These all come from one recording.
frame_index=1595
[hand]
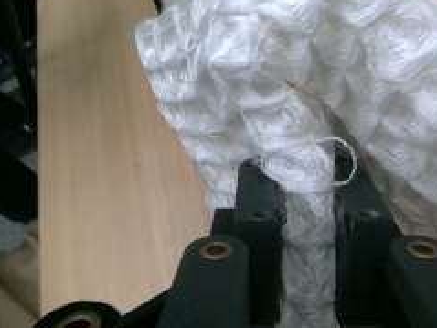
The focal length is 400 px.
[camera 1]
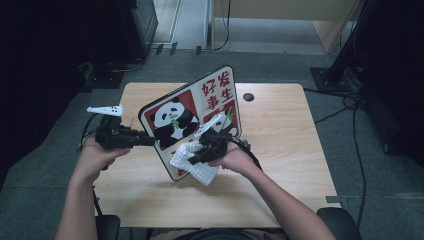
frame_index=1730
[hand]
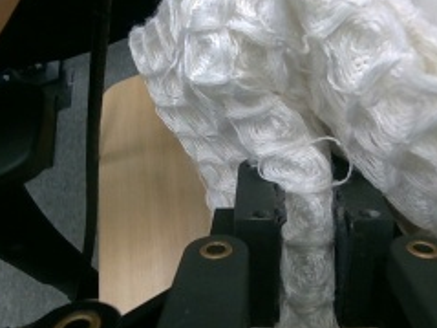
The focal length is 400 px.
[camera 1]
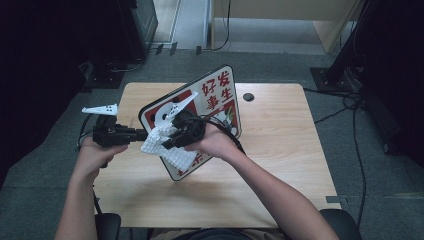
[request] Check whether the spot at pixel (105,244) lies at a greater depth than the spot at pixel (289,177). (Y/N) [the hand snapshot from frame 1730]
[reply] Y.
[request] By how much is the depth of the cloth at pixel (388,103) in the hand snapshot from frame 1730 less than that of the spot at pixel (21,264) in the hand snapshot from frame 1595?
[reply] 23.7 centimetres.
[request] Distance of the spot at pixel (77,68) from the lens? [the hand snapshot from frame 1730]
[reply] 146.3 centimetres.
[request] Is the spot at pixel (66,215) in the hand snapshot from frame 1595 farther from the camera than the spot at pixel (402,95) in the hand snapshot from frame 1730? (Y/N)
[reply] Y.
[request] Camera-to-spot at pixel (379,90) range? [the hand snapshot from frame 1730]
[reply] 7.7 centimetres.
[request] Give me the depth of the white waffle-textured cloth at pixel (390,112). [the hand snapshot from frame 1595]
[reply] 7.8 centimetres.
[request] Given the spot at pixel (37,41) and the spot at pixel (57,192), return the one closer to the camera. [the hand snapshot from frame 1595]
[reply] The spot at pixel (57,192).
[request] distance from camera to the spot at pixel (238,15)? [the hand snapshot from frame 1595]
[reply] 8.1 centimetres.
